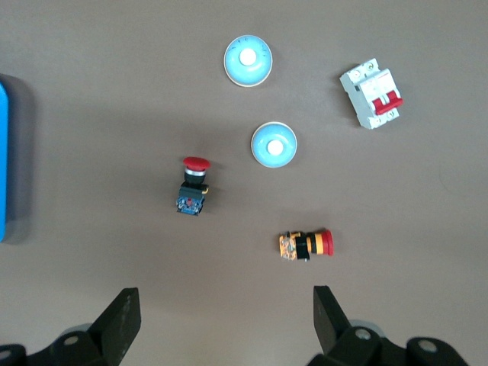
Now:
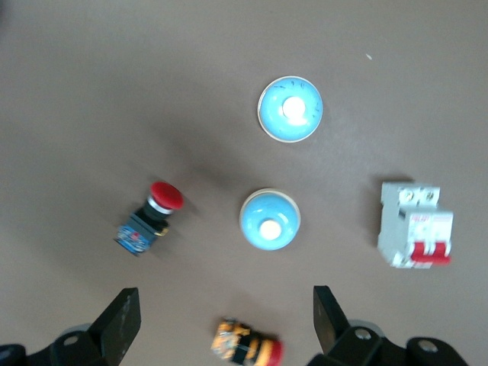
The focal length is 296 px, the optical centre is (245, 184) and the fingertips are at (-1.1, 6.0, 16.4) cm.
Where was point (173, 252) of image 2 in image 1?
[221, 204]
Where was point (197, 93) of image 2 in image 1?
[182, 84]
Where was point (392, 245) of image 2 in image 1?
[364, 115]
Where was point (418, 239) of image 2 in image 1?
[374, 97]
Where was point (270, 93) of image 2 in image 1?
[228, 57]
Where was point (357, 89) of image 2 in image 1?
[286, 22]
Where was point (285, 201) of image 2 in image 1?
[277, 125]
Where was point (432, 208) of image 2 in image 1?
[375, 73]
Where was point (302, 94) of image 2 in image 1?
[248, 45]
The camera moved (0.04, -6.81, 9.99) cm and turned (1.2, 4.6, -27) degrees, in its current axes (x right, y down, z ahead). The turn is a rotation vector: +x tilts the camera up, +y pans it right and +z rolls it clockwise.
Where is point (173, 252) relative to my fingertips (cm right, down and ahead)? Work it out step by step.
In image 1: (221, 204)
Lens distortion: small
Corrected for the turn = (221, 204) rotated by (-1.2, -4.6, 27) degrees = (190, 191)
Disparity in y = 191 - 252 = -61 px
Pixels from centre = 191 - 184 = 7 px
Depth = (focal length * move down - pixels from centre * move ahead) / disparity = (296 * (-6.81) - 7 * 9.99) / (-61) = (-2015.76 - 69.93) / (-61) = -2085.69 / (-61) = 34.2 cm
Right of the camera = (x - centre x) * depth / focal length = (173 - 245) * 34.2 / 296 = -8.3 cm
Down from the camera = (y - centre y) * depth / focal length = (252 - 184) * 34.2 / 296 = 7.9 cm
From the fingertips = (right, down, depth) - fingertips = (-8.3, 7.9, 34.2) - (-1.1, 6.0, 16.4) = (-7.2, 1.9, 17.8) cm
Between the fingers? no
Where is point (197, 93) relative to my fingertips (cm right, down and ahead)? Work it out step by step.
In image 1: (182, 84)
Lens distortion: small
Corrected for the turn = (182, 84) rotated by (-1.2, -4.6, 27) degrees = (210, 66)
Disparity in y = 66 - 93 = -27 px
Pixels from centre = 66 - 184 = -118 px
Depth = (focal length * move down - pixels from centre * move ahead) / disparity = (296 * (-6.81) - (-118) * 9.99) / (-27) = (-2015.76 - (-1178.82)) / (-27) = -836.94 / (-27) = 31.0 cm
Right of the camera = (x - centre x) * depth / focal length = (197 - 245) * 31.0 / 296 = -5.0 cm
Down from the camera = (y - centre y) * depth / focal length = (93 - 184) * 31.0 / 296 = -9.5 cm
From the fingertips = (right, down, depth) - fingertips = (-5.0, -9.5, 31.0) - (-1.1, 6.0, 16.4) = (-3.9, -15.5, 14.6) cm
Between the fingers? no
